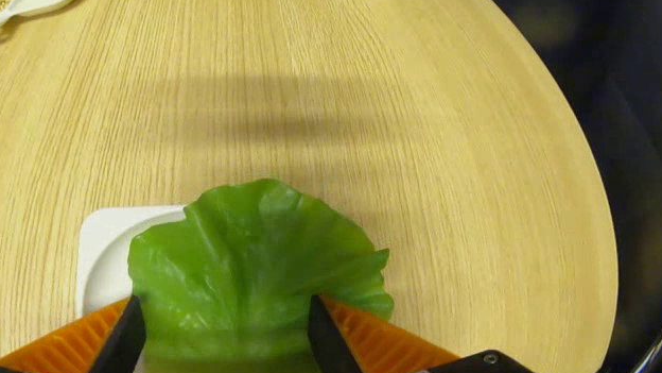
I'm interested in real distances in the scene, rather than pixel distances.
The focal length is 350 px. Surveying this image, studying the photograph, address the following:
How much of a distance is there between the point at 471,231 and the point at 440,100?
11.1 centimetres

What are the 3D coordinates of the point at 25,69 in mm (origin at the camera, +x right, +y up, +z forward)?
(-225, 103, 175)

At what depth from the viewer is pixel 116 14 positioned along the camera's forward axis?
21.5cm

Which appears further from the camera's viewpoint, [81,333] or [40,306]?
[40,306]

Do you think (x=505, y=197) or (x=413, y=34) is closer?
(x=505, y=197)

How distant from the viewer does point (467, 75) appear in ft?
0.892

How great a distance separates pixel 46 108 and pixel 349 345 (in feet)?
0.776

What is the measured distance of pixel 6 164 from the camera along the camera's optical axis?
146 millimetres

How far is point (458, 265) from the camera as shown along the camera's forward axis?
200 mm

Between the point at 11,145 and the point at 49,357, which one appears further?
the point at 11,145

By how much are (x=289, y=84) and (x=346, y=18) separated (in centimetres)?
10.5

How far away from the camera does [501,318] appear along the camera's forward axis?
0.194m

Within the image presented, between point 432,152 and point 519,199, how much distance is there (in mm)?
84

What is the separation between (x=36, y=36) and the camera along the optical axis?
0.188 m

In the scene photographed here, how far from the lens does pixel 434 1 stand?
0.313 m

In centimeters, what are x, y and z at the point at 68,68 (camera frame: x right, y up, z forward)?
(-18.4, 9.9, 18.5)

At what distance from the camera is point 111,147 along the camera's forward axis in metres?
0.172
